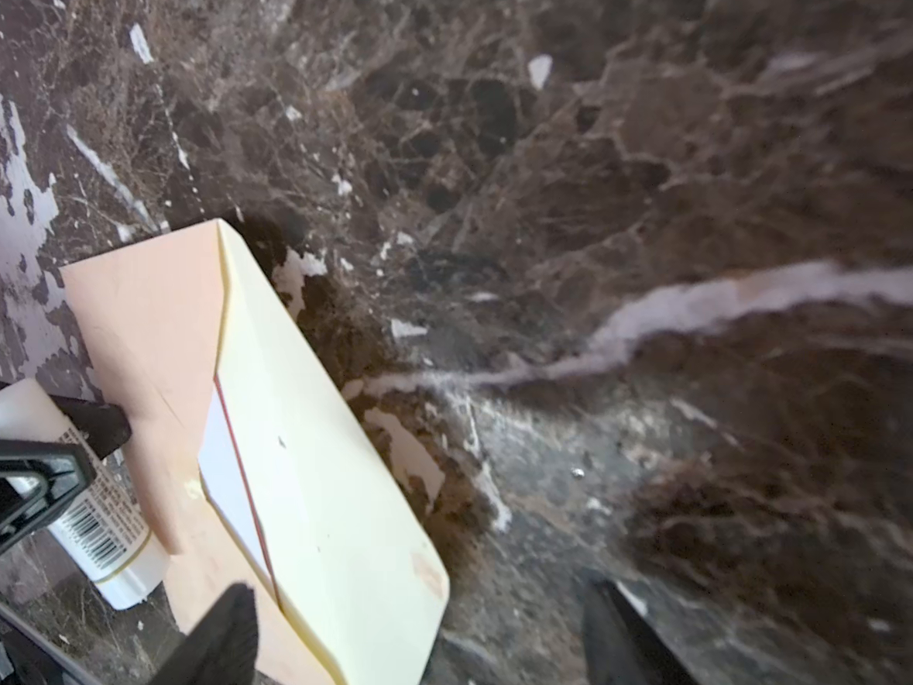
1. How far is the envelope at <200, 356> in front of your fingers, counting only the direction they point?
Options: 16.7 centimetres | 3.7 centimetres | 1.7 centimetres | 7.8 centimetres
7.8 centimetres
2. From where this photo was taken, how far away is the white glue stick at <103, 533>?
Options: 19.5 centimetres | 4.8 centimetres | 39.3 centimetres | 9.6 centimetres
19.5 centimetres
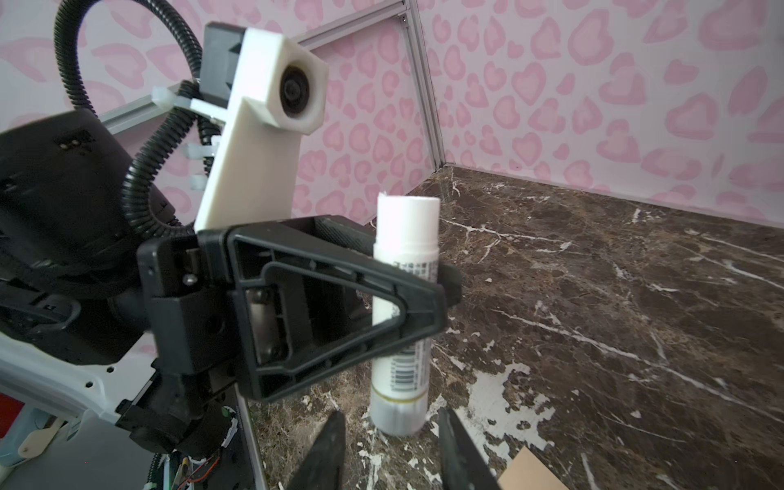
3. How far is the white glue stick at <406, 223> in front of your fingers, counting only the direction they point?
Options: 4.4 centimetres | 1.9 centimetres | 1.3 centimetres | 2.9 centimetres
2.9 centimetres
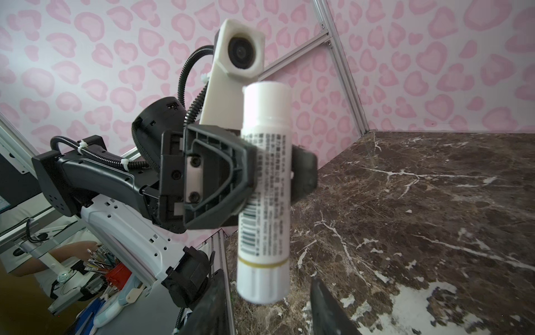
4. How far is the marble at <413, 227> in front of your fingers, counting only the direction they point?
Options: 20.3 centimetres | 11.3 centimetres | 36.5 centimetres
20.3 centimetres
